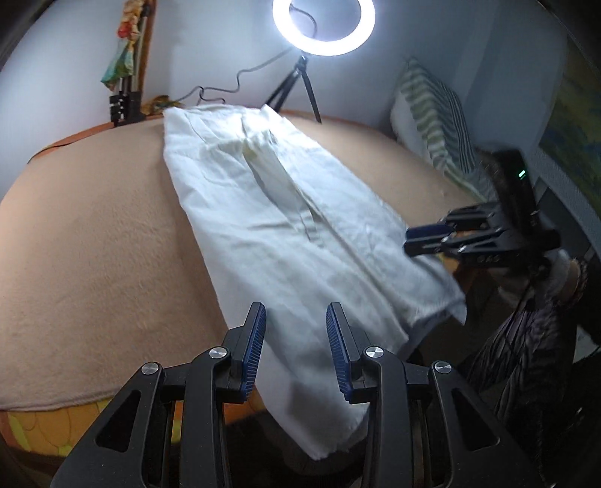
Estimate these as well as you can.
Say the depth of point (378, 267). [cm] 20.7 centimeters
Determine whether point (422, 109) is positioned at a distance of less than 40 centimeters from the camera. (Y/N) N
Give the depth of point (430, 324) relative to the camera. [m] 0.182 meters
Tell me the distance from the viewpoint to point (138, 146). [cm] 29.0 centimeters
